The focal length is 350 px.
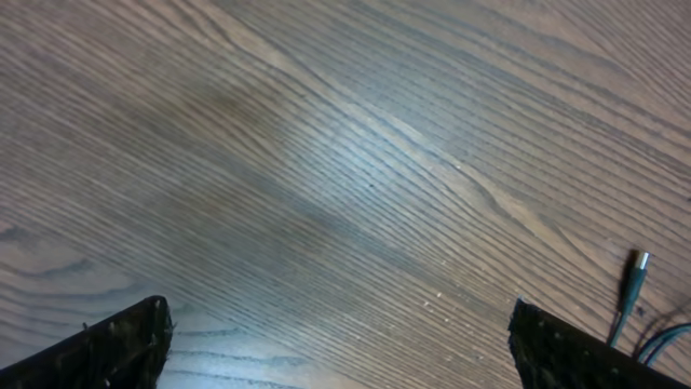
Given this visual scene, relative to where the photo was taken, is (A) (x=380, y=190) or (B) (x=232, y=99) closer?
(B) (x=232, y=99)

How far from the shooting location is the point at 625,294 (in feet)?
0.872

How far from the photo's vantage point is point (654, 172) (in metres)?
0.260

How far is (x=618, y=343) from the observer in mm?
270

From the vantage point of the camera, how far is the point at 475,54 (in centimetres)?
22.8

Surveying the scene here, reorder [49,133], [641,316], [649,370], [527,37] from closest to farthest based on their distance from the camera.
[649,370] < [49,133] < [527,37] < [641,316]

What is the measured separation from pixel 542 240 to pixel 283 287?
18.4 cm

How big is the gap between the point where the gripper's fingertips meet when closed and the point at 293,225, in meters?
0.128

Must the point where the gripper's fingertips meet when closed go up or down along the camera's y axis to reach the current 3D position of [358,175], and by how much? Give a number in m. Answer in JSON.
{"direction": "up", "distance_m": 0.046}

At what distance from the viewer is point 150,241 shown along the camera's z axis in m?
0.205

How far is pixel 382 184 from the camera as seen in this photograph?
225mm

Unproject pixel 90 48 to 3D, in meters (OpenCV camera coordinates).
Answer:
(-0.141, -0.081, 0.190)

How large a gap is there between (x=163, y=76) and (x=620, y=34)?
0.995 ft

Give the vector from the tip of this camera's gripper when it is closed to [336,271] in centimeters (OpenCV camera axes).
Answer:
(-0.6, 1.5, 13.0)

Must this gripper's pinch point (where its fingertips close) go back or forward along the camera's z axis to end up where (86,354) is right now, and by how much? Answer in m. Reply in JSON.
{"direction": "back", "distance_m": 0.030}

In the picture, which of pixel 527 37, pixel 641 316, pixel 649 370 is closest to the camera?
pixel 649 370

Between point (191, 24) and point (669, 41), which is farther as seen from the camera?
point (669, 41)

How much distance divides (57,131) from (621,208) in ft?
1.221

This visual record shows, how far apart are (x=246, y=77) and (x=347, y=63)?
6.1cm

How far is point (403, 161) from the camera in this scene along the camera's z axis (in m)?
0.226

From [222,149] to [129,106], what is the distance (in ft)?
0.183

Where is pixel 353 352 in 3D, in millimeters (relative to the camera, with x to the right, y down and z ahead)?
(5, 105, 233)

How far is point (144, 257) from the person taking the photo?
205 millimetres

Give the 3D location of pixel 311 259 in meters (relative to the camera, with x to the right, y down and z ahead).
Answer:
(-0.022, 0.041, 0.222)

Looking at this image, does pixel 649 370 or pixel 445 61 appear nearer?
pixel 649 370

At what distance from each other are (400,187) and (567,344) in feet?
0.521

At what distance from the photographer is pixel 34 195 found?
0.193 meters
